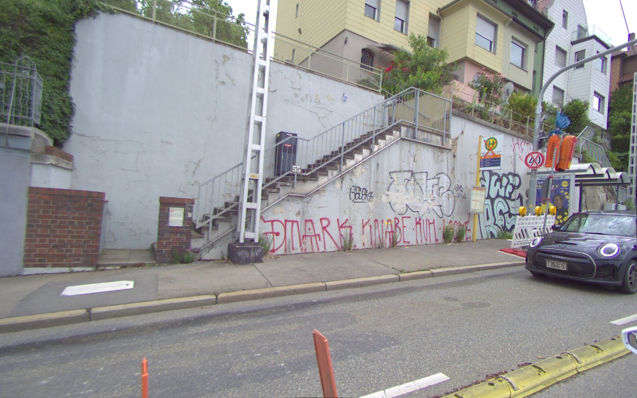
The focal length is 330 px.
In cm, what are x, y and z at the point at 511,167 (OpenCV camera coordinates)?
(767, -132, 1317)

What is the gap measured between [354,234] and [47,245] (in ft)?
21.6

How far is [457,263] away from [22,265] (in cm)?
842

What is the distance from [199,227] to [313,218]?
279 centimetres

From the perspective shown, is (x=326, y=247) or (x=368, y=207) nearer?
(x=326, y=247)

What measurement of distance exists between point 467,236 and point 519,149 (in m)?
5.06

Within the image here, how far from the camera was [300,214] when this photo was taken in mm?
8214

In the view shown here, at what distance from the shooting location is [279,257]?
24.8ft

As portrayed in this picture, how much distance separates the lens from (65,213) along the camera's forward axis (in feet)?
19.1

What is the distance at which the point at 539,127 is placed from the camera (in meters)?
16.7

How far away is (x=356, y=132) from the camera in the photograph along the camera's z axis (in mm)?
11091

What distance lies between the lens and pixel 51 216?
18.9 feet

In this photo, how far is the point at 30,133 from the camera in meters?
5.69

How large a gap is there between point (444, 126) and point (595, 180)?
9371mm

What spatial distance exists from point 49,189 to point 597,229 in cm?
1066

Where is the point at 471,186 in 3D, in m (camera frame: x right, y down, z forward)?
(5.09, -0.47, 11.04)

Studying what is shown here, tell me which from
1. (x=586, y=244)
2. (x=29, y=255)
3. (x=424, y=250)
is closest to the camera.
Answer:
(x=29, y=255)

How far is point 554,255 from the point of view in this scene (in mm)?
6646

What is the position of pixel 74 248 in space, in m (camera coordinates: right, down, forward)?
(-4.41, 0.82, 5.85)

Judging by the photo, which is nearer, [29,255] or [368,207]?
[29,255]

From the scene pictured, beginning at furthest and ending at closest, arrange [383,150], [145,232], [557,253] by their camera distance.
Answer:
[383,150] → [145,232] → [557,253]

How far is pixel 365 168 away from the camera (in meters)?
9.32

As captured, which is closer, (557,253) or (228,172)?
(557,253)
